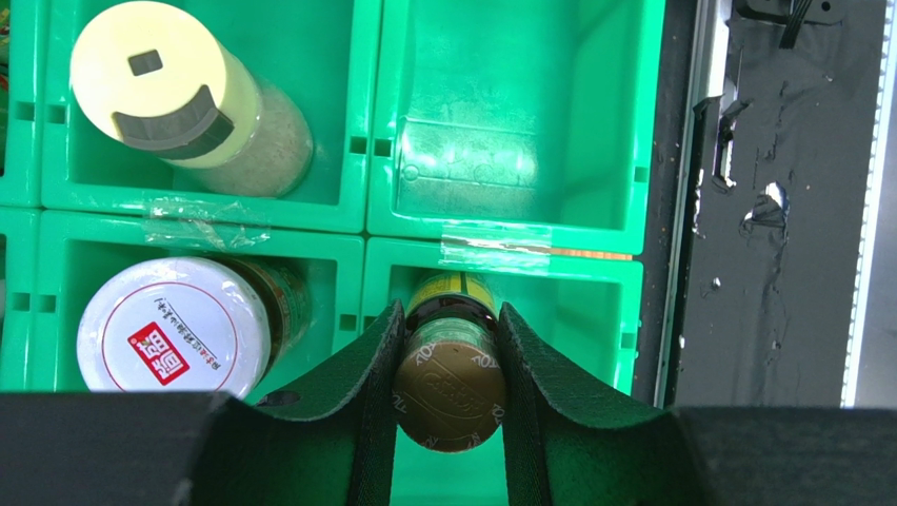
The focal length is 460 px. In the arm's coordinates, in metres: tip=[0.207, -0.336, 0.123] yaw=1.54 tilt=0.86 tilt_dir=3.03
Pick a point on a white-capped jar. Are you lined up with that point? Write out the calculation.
White-capped jar: at (170, 95)
Where the gripper would land if lowered straight down: (452, 313)
Error right in the image ≈ -0.091 m
Error up in the image ≈ 0.069 m
Image right, in the arm's axes = (cos(yaw), sin(yaw)) = (cos(1.54), sin(1.54)) = (0.031, 1.000)
Image up, in the arm's axes = (-sin(yaw), cos(yaw)) = (-1.000, 0.031)
Move = error right × image right + error up × image up = -0.091 × (0.031, 1.000) + 0.069 × (-1.000, 0.031) = (-0.072, -0.089) m
New position = tip + move = (0.207, -0.336) + (-0.072, -0.089) = (0.135, -0.425) m
Length of the move = √((-0.072)² + (-0.089)²) = 0.114 m
Lined up (within 0.02 m)? 0.114 ≥ 0.02, so no
